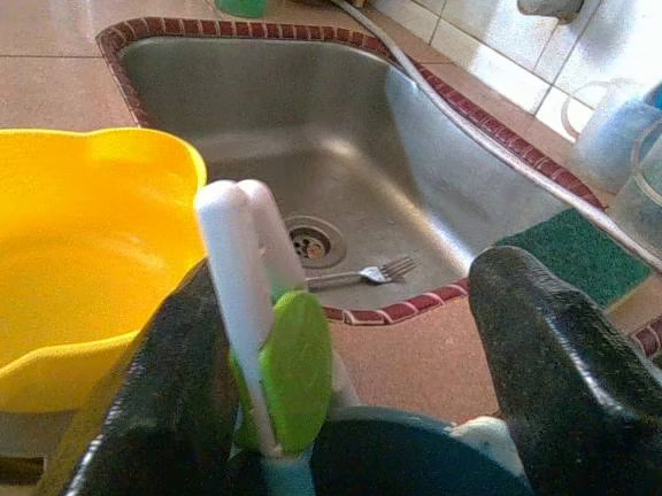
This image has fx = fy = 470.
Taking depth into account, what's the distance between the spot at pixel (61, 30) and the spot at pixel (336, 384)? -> 17.6 inches
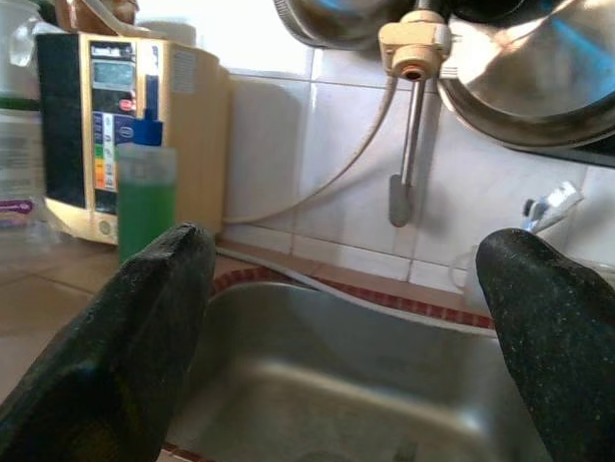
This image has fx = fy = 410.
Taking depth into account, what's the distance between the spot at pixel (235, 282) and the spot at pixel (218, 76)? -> 11.1 inches
